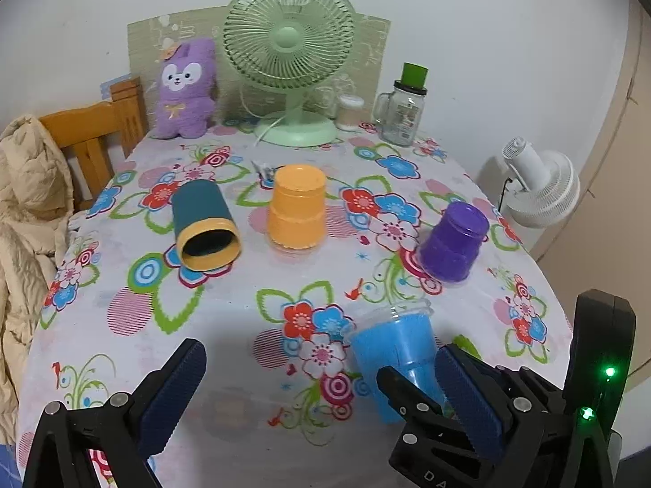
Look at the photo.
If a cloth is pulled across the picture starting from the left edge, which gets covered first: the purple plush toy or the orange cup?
the purple plush toy
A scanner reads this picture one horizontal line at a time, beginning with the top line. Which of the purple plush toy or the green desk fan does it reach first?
the green desk fan
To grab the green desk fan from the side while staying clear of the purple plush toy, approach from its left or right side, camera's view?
right
